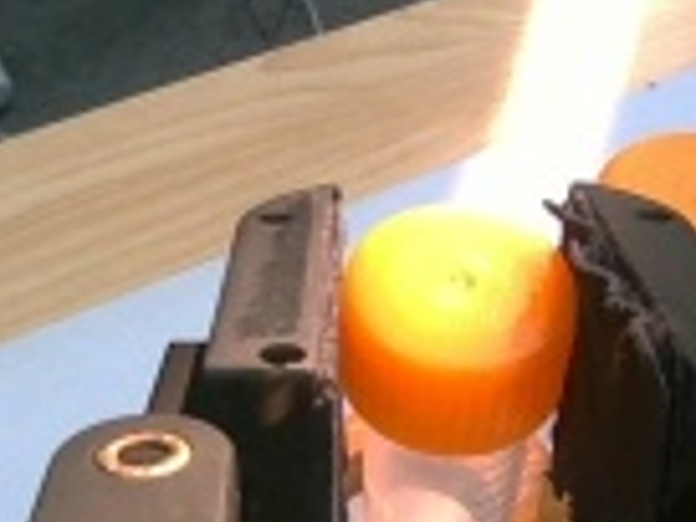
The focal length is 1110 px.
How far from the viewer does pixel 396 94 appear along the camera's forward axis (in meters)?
0.357

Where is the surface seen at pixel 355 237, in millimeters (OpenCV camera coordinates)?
(2, -6, 278)

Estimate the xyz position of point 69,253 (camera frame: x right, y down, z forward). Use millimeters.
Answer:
(-77, -2, 306)

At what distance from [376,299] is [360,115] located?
0.263 meters

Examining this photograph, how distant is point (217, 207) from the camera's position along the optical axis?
0.319m

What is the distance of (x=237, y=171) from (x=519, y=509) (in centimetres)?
23.1

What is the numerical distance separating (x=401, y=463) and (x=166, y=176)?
246 mm

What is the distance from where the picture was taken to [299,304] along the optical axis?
8.5cm

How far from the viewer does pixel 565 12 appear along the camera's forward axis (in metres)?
0.390

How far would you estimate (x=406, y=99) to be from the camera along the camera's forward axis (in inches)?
13.95

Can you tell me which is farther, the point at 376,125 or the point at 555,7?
the point at 555,7

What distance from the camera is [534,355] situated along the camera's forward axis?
9.0 centimetres

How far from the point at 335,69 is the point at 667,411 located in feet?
0.990

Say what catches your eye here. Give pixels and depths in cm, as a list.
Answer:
- tube (442, 401): 8.9 cm

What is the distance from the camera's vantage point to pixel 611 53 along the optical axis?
37.2cm

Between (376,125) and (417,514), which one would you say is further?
(376,125)

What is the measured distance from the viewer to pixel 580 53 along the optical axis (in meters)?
0.372
